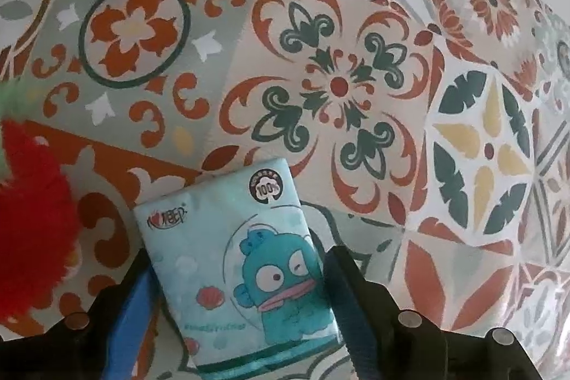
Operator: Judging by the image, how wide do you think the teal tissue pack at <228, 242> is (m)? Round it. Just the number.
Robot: 0.05
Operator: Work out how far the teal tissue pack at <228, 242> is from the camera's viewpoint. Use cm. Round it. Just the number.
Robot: 10
